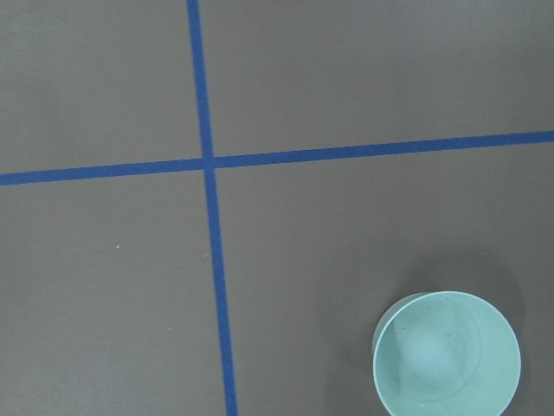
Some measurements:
<question>Depth reading at point x=504, y=160?
[1] 36.9 cm [2] 25.3 cm</question>
<answer>[1]</answer>
<question>For this image, determine the depth of point x=353, y=256.
[1] 64.6 cm [2] 114.2 cm [3] 201.6 cm [4] 36.6 cm</question>
<answer>[4]</answer>
<question>Camera distance of point x=524, y=218?
[1] 37.1 cm [2] 21.3 cm</question>
<answer>[1]</answer>
<question>If I'm looking through this camera, how far away is point x=357, y=83?
[1] 203.2 cm [2] 64.5 cm [3] 36.3 cm [4] 114.5 cm</question>
<answer>[3]</answer>
<question>Could you work out the distance between point x=288, y=175 and point x=357, y=83?
[1] 7.2 cm [2] 5.0 cm [3] 10.4 cm</question>
<answer>[3]</answer>
